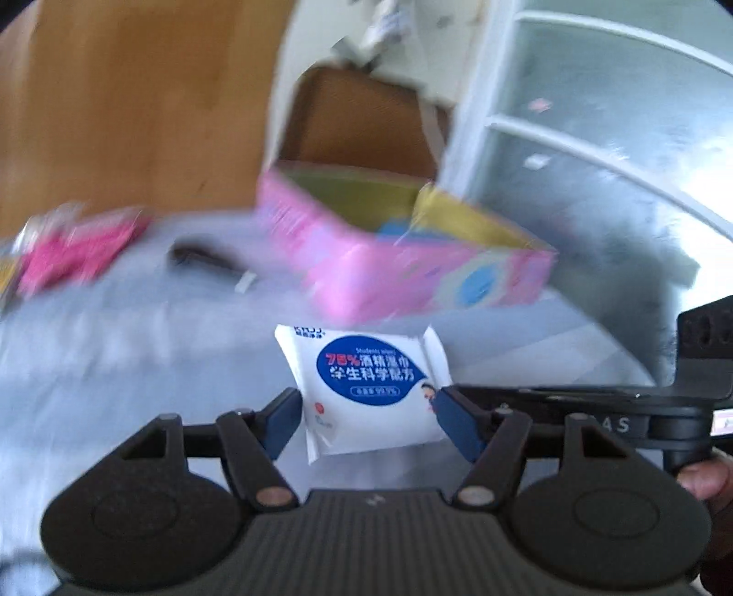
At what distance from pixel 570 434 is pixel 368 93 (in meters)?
0.564

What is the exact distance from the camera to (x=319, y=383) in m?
0.147

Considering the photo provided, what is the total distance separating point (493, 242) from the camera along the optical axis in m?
0.495

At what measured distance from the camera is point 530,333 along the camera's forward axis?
0.337m

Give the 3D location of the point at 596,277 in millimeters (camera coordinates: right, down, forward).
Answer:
(383, -59, 505)

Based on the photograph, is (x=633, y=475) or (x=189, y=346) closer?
(x=633, y=475)

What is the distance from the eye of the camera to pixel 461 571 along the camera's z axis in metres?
0.038

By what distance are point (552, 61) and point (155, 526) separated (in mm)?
781

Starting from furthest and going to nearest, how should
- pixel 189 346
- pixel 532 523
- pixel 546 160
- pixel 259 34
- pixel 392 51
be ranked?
pixel 546 160 > pixel 392 51 > pixel 259 34 > pixel 189 346 > pixel 532 523

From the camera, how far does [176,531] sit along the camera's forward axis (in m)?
0.044

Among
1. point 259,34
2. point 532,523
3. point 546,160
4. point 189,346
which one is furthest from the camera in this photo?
point 546,160

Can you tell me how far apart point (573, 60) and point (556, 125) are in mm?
153

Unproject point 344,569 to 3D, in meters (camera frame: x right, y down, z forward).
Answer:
(-0.005, 0.038, 0.039)

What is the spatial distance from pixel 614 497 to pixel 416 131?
0.642 metres

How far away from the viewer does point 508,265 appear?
31.9 cm

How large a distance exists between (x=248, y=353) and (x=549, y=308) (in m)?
0.358

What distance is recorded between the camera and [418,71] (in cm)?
50.7

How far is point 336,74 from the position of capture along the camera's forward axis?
0.432 meters

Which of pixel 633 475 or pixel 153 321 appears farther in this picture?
pixel 153 321

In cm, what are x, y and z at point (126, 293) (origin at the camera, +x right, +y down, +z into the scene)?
(-22.4, -1.6, 24.6)

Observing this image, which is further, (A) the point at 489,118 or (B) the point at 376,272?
(A) the point at 489,118

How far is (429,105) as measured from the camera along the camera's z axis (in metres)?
0.546

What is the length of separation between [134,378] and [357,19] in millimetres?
567
